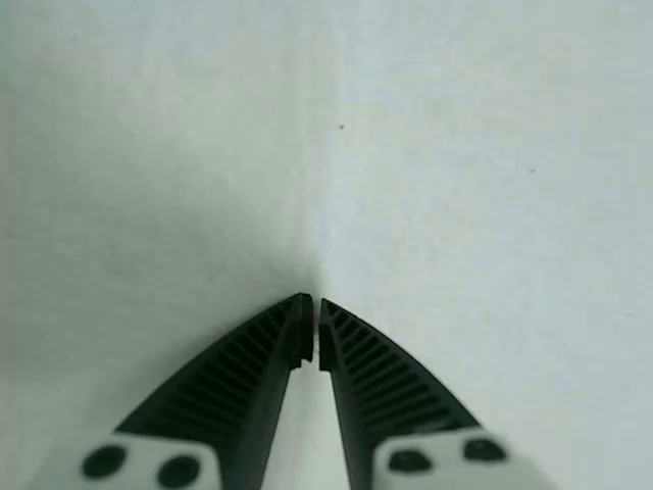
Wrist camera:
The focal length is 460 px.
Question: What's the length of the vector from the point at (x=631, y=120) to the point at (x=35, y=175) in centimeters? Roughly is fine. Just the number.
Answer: 16

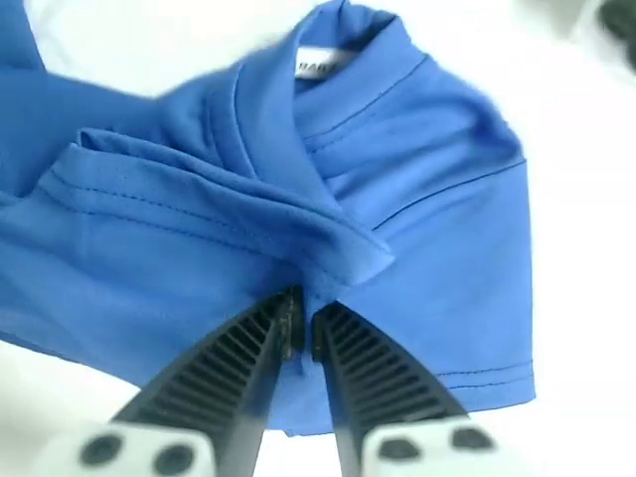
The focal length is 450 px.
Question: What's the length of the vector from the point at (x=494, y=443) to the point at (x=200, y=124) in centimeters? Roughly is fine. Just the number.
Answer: 11

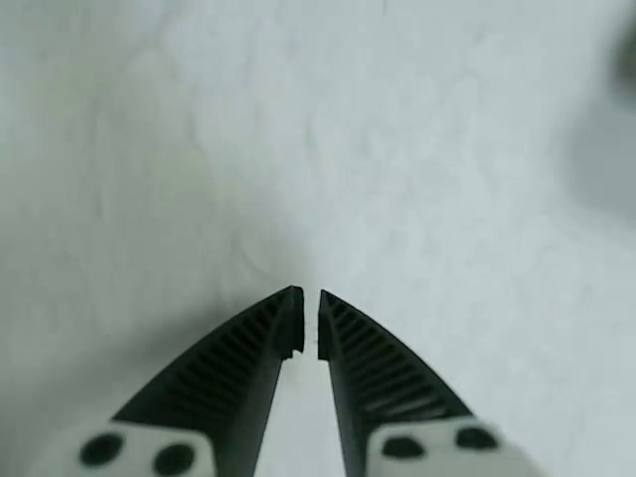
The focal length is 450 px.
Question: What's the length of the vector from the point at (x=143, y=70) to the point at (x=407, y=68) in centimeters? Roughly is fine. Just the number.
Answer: 8

